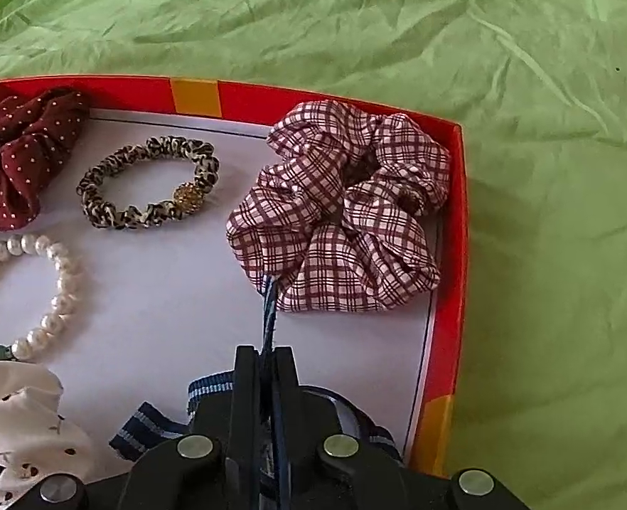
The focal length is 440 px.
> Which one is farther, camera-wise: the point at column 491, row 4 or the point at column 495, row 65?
point at column 491, row 4
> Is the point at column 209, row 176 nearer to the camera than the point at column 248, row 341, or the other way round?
point at column 248, row 341
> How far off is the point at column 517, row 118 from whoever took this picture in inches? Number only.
8.3
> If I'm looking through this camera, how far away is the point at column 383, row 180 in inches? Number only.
6.1
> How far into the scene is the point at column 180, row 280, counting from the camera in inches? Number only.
6.5
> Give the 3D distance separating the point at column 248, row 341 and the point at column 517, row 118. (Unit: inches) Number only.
7.1
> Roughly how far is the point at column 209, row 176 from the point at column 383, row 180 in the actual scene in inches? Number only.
2.9
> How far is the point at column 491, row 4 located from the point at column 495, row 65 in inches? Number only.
3.3
